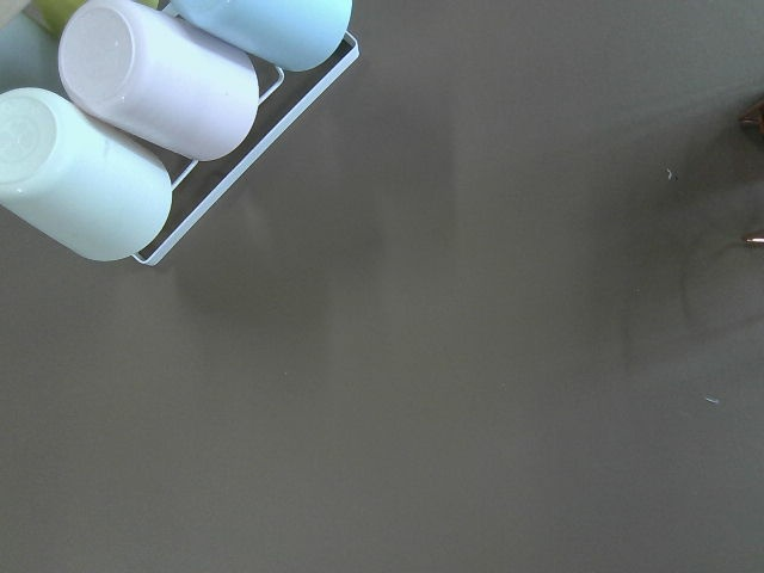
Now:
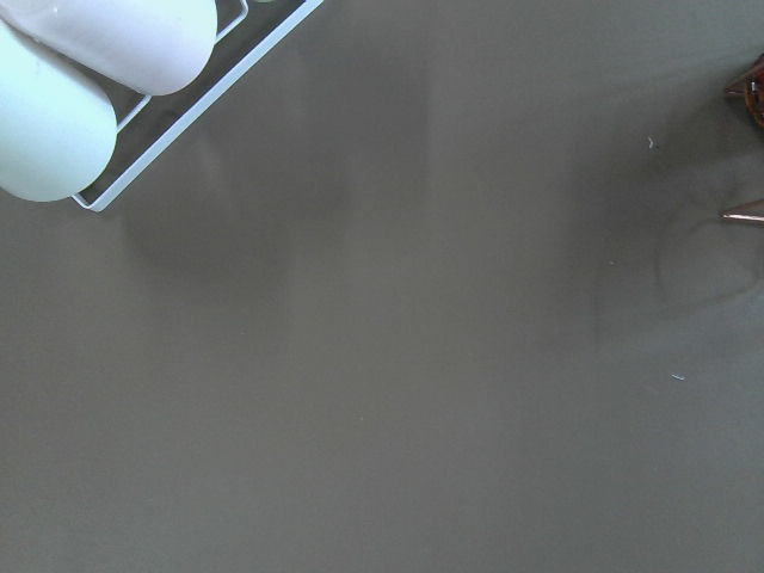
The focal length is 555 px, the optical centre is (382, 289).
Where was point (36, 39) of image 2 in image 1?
[106, 122]
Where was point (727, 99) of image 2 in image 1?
[743, 128]
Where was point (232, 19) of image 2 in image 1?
[269, 86]
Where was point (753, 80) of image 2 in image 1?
out of view
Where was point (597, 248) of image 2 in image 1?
[623, 278]
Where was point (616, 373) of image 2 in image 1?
[650, 398]
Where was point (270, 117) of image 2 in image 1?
[306, 171]
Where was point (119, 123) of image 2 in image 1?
[173, 184]
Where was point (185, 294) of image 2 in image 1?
[234, 337]
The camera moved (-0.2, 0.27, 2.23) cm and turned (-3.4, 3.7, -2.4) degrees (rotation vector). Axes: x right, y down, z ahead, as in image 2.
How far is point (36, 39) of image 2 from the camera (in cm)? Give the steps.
Match in image 1: (106, 122)
Lens distortion: small
Without the rotation = (106, 122) rotated by (3.4, -3.7, 2.4) degrees = (62, 66)
Shift in y = 66 - 39 = 27 px
Pixels from centre = 66 - 289 = -223 px
Depth = (focal length * move down - pixels from centre * move ahead) / shift = (555 * 0.27 - (-223) * 2.23) / 27 = (149.85 - (-497.29)) / 27 = 647.14 / 27 = 24.0 cm
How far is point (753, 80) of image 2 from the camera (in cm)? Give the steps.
Match in image 1: out of view, so can't triangulate
Depth by eye ~ 38.1 cm
